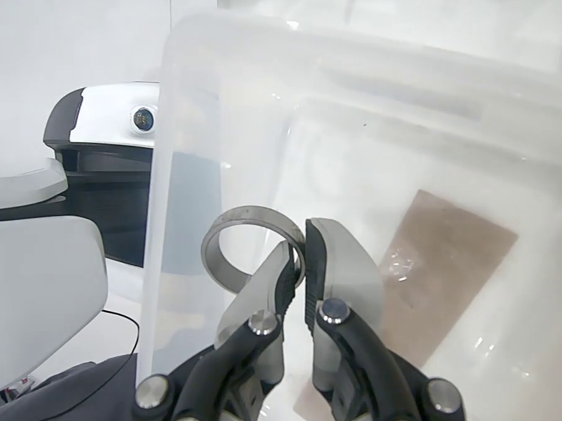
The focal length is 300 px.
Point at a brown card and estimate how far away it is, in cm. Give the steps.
Position in the image: (445, 275)
Endpoints: (388, 248), (470, 302)
Span in pixels = √((470 − 388)² + (302 − 248)²) = 98 px
Actual span ≈ 6.0 cm
Distance = focal length × actual span / span in pixels = 300 × 6.0 / 98 = 18.4 cm
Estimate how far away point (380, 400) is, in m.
0.07
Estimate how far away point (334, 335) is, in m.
0.09
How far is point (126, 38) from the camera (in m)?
1.09
